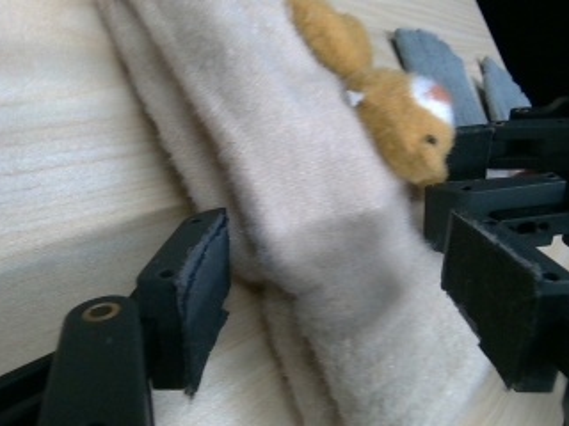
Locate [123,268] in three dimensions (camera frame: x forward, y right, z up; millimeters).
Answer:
(99, -40, -14)

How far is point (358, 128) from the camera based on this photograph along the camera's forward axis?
0.112m

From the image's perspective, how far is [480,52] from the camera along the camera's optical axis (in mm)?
357

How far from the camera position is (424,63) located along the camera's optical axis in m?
0.240

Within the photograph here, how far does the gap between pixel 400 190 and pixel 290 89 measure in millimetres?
46

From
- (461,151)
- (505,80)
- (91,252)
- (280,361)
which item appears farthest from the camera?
(505,80)

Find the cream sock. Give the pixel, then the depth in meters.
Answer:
(301, 205), 0.101 meters

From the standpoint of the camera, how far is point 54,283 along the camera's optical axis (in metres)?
0.089

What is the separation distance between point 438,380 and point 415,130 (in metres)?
0.074

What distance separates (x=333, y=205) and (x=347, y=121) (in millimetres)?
25

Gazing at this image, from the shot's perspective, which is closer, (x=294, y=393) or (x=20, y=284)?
(x=20, y=284)

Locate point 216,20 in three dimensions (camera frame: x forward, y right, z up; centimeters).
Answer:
(9.9, -1.7, 4.9)

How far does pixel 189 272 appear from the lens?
0.226 feet

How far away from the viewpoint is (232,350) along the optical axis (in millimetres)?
111

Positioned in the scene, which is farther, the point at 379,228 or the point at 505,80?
the point at 505,80

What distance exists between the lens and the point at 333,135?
106 millimetres

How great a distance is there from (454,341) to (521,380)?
5.5cm

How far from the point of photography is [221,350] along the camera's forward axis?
10.9cm
